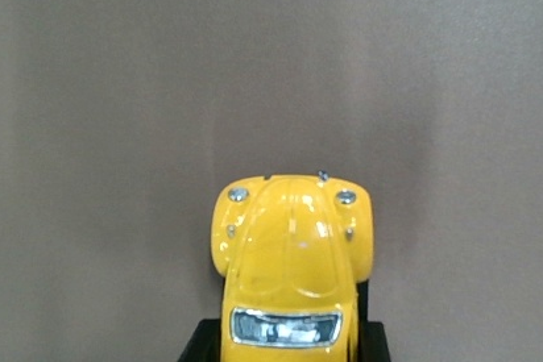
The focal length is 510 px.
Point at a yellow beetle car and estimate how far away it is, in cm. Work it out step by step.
Location: (293, 234)
Endpoints: (222, 325), (357, 325)
Span in pixels = 357 − 222 = 135 px
Actual span ≈ 3.6 cm
Distance = focal length × actual span / span in pixels = 510 × 3.6 / 135 = 13.6 cm
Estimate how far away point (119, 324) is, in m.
0.180
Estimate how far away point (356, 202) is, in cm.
14.6
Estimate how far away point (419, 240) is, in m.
0.175
